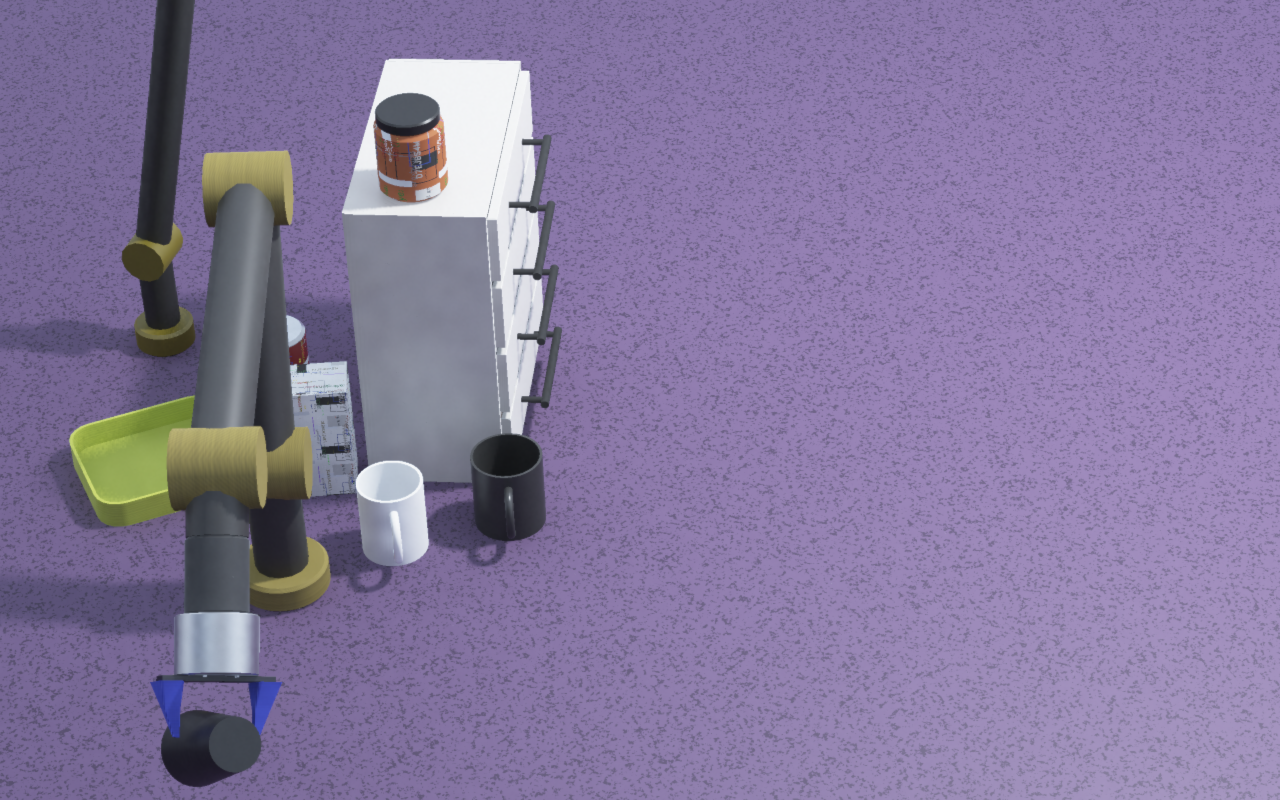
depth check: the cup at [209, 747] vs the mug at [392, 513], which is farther the mug
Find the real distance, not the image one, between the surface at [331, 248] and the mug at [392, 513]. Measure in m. 0.70m
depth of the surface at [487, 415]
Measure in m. 3.66m
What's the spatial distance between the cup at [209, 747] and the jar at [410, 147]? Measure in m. 0.82m
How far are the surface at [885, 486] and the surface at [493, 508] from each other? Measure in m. 0.48m
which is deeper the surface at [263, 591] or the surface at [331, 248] the surface at [331, 248]
